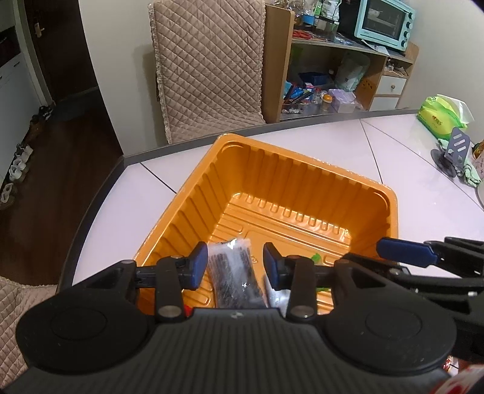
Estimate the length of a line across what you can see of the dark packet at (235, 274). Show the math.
Real span ≈ 4.0 cm
Endpoints: (211, 280), (253, 271)
Span in pixels = √((253 − 211)² + (280 − 271)²) = 43 px
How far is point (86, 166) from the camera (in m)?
1.31
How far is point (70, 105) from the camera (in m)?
1.84
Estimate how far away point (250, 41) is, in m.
0.74
